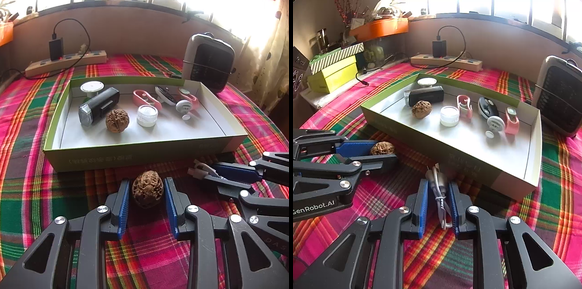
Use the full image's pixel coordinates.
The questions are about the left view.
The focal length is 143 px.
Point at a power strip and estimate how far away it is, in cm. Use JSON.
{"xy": [66, 61], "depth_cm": 29.9}
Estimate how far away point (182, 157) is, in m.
0.157
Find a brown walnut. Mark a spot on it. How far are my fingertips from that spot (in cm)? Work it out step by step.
Where the fingertips would meet: pixel (146, 182), depth ≈ 13.1 cm
Brown walnut: pixel (147, 191), depth ≈ 10.2 cm
Ahead = object depth − fingertip depth = 10.2 − 13.1 = -2.9 cm
Right of the fingertips ≈ 0.1 cm
Down from the fingertips ≈ -0.1 cm
Straight-line distance = √(ahead² + right² + down²) = √((-2.9)² + 0.1² + (-0.1)²) = 2.9 cm
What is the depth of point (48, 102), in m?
0.198
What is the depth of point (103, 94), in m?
0.178
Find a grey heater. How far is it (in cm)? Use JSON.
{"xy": [209, 62], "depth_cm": 24.8}
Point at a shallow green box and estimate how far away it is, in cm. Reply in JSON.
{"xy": [142, 154], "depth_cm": 13.2}
